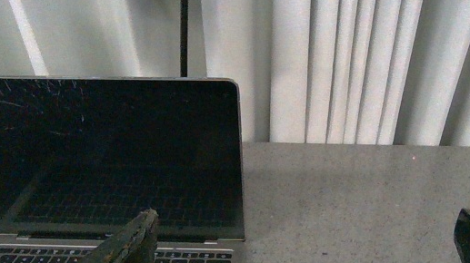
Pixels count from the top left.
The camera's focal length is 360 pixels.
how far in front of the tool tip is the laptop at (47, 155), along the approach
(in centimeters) 21.9 cm
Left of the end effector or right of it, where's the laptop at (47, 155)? Left
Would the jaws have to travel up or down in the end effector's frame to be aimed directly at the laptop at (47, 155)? Down
